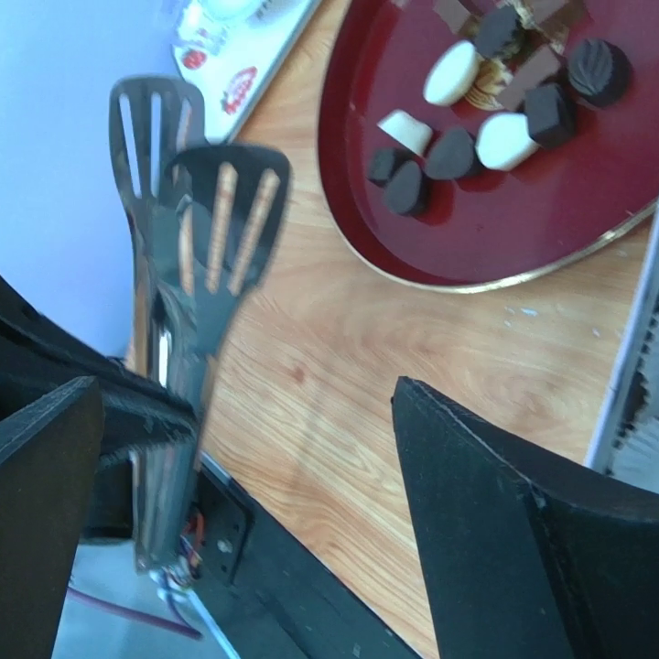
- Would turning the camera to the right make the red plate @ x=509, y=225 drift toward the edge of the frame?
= no
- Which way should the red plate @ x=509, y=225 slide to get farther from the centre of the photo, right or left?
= right
